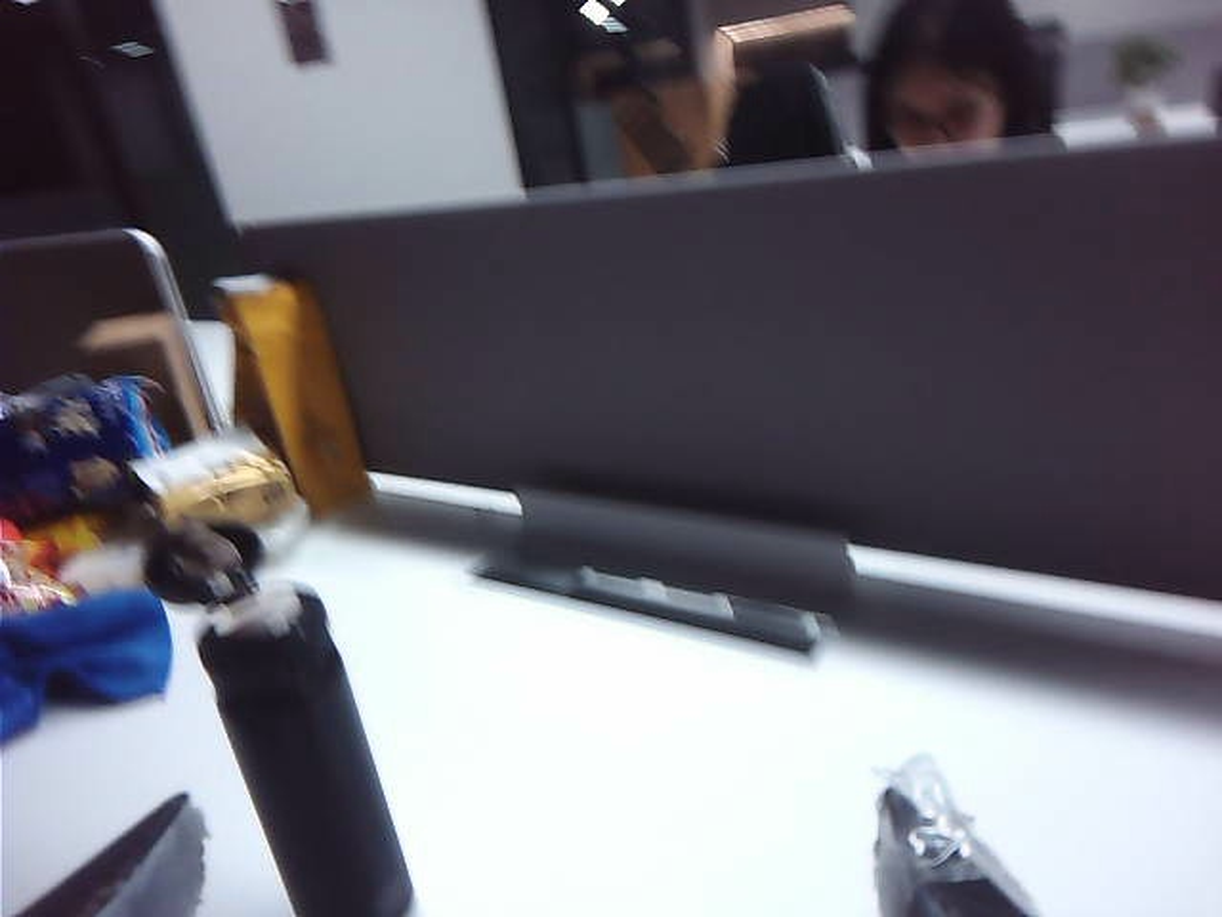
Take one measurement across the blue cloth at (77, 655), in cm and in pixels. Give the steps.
Real span ≈ 9.2 cm
Endpoints: (66, 605), (88, 698)
Apparent span = √((88 − 66)² + (698 − 605)²) = 96 px
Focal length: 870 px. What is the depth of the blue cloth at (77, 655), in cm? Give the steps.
Distance = focal length × real span ÷ apparent span = 870 × 9.2 ÷ 96 = 83.4 cm
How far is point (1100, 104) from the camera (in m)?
2.985
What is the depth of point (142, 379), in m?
1.087
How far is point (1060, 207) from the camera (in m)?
0.563
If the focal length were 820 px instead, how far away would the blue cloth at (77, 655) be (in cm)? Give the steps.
Distance = focal length × real span ÷ apparent span = 820 × 9.2 ÷ 96 = 78.6 cm
